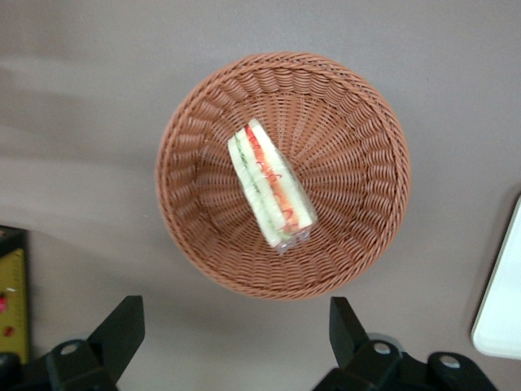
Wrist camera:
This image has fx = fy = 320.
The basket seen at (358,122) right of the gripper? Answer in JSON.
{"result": true}
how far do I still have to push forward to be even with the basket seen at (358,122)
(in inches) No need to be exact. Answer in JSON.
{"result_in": 9}
